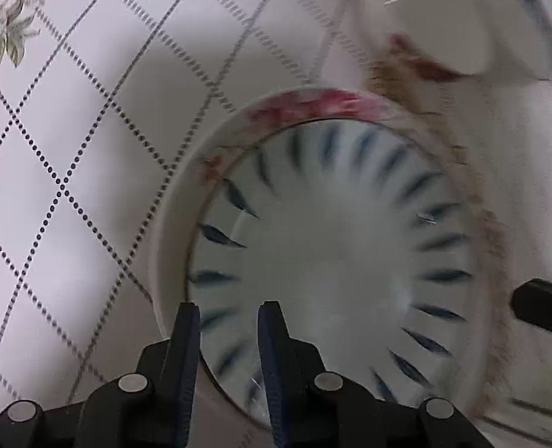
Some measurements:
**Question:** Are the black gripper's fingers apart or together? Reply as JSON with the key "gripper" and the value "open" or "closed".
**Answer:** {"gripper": "open"}

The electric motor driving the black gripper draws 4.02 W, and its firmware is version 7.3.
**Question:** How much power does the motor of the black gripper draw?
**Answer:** The gripper's motor draws 4.02 W.

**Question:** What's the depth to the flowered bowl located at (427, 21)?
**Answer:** ~0.219m

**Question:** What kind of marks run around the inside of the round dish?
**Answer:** Short blue strokes are arranged in a ring around the inside of the dish.

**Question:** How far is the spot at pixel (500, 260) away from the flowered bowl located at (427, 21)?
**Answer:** ~0.222m

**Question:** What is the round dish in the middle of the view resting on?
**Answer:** The round dish is resting on a pale patterned cloth or table covering.

